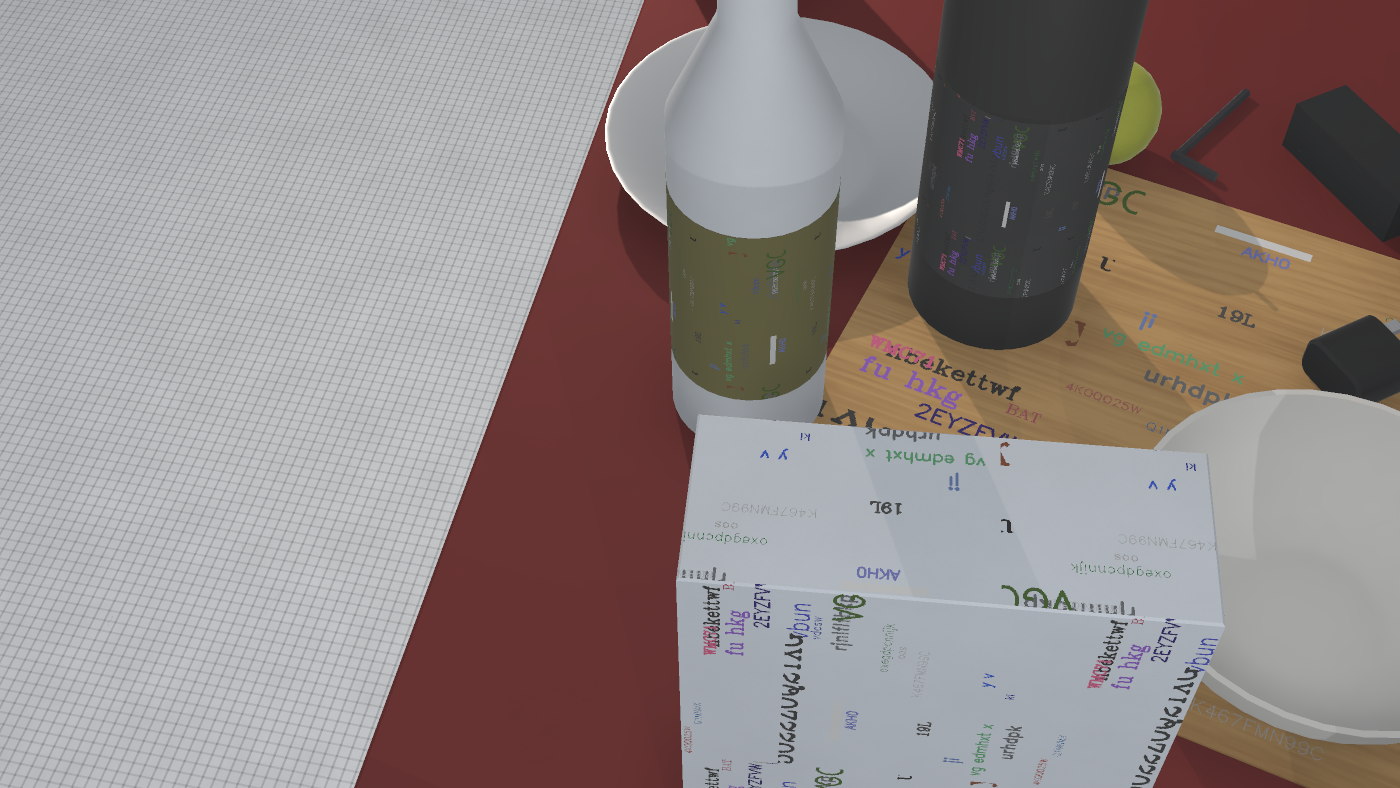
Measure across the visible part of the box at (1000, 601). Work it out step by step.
Real size ≈ 16.7 cm
Edge pixels: (677, 601), (1222, 601)
Size in the image = 1222 - 677 = 545 px
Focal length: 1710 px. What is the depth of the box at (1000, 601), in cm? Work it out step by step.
Depth = focal length · real size / size in the image = 1710 · 16.7 / 545 = 52.4 cm
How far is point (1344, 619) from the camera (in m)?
0.769
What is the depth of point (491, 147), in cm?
222.3
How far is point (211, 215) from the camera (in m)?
2.149
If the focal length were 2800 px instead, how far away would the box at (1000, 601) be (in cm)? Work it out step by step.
Depth = focal length · real size / size in the image = 2800 · 16.7 / 545 = 85.8 cm
